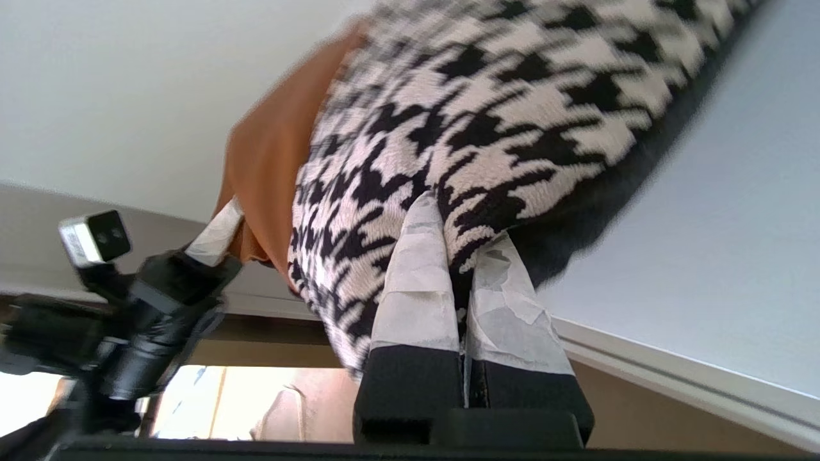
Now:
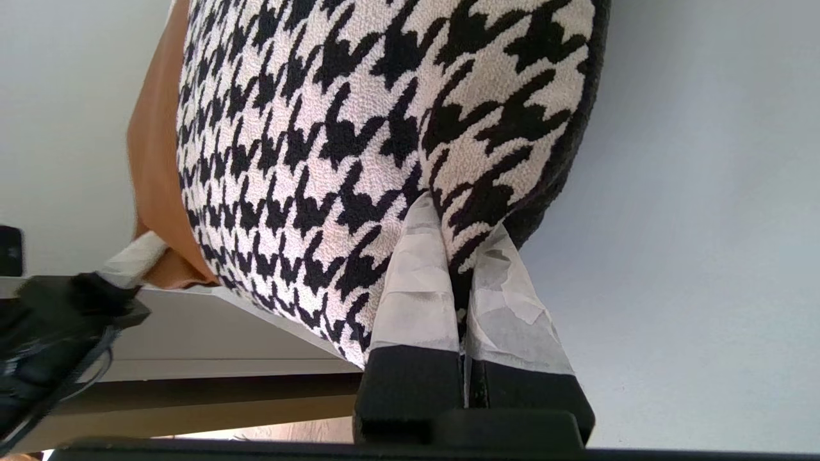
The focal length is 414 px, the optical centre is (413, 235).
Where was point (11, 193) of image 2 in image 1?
[203, 151]
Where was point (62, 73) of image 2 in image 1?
[243, 54]
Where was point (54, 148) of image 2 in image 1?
[233, 117]
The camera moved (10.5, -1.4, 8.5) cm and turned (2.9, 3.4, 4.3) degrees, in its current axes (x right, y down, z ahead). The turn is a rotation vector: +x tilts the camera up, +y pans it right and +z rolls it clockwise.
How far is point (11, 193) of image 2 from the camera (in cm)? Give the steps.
Same point in image 1: (203, 151)
Lens distortion: small
Corrected for the turn = (203, 151) rotated by (-2.9, -3.4, -4.3) degrees = (168, 187)
Parallax in x = 168 − 11 = 157 px
Pixels from centre = 168 − 413 = -245 px
Depth = (focal length × move right − pixels from centre × move ahead) / parallax = (414 × 10.5 − (-245) × 8.5) / 157 = (4347 − (-2082.5)) / 157 = 6429.5 / 157 = 41.0 cm
